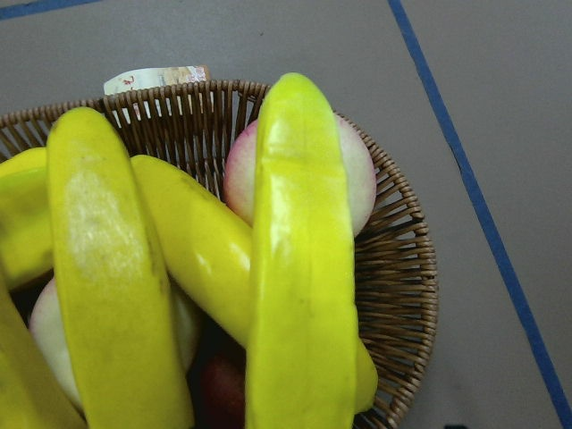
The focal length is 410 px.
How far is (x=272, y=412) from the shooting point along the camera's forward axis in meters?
0.122

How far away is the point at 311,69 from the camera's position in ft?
0.987

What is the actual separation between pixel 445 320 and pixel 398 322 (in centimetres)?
5.2

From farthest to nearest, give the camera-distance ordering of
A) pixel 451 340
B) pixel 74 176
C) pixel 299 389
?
pixel 451 340 → pixel 74 176 → pixel 299 389

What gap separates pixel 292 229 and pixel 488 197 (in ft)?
0.680

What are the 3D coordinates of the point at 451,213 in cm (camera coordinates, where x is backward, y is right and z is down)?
(-28.5, 11.4, 0.0)

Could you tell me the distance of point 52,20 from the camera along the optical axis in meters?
0.292

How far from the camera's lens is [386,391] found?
0.715ft

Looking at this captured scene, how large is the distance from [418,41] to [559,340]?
233 millimetres

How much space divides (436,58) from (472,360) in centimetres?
21.7

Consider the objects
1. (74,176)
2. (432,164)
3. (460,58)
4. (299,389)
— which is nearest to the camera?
(299,389)

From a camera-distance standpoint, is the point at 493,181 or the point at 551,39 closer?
the point at 493,181

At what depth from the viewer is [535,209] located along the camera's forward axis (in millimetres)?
291

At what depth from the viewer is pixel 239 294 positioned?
0.161 m

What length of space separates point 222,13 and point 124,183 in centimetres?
19.4

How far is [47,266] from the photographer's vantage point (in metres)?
0.196

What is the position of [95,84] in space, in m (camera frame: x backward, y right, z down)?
(-0.283, -0.132, -0.088)

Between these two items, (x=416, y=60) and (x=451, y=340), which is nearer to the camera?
(x=451, y=340)

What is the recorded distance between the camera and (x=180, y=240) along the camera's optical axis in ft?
0.564

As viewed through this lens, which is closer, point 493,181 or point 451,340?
point 451,340

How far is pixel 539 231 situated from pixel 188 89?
25.3 centimetres

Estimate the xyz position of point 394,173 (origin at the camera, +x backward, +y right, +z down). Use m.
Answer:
(-0.242, 0.063, -0.023)

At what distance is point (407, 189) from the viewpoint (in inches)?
9.43
